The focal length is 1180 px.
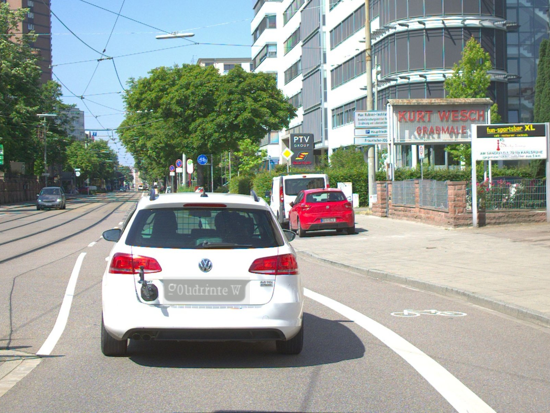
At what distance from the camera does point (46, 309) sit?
14.5m

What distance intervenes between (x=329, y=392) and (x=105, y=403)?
1.68m

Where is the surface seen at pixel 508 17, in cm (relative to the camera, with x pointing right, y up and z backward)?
(1370, 1102, -6938)

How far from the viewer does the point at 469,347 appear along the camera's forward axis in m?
11.1

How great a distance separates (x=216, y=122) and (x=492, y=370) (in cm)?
6141

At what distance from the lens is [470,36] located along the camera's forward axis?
68285 millimetres

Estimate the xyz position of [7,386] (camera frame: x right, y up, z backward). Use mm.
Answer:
(-1993, -1331, -8759)

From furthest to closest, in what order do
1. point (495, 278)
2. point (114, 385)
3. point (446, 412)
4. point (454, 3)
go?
point (454, 3) > point (495, 278) > point (114, 385) > point (446, 412)

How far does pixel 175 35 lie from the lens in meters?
52.5

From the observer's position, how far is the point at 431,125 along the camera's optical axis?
4829 centimetres

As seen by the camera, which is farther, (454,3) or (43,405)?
(454,3)

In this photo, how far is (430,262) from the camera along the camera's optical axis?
2146 centimetres

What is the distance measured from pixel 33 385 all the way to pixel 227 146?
2502 inches

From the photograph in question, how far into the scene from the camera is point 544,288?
15836 mm

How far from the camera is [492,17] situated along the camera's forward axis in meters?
68.4

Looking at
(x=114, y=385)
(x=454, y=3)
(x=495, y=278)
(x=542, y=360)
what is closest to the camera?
(x=114, y=385)

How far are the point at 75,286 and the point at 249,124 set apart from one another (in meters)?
55.6

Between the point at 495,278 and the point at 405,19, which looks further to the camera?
the point at 405,19

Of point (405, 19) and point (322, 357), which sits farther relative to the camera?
point (405, 19)

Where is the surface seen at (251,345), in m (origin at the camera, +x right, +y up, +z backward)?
(-0.18, -1.07, -9.12)

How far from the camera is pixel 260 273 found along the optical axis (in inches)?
359

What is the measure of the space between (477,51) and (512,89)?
6.59 m

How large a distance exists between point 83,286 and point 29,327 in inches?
206
